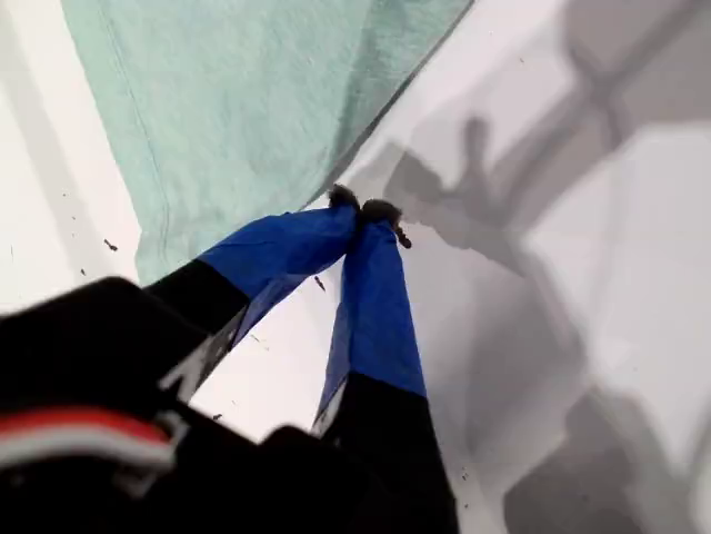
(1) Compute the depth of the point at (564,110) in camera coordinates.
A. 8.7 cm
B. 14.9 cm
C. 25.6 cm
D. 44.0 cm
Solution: B
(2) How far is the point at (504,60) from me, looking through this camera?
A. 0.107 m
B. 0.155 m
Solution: B
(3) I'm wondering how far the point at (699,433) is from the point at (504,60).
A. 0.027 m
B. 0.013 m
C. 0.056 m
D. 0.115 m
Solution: D
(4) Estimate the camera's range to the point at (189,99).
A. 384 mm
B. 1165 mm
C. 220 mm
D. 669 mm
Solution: C
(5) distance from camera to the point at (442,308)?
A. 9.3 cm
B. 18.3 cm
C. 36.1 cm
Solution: B
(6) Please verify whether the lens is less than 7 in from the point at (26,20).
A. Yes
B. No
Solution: B
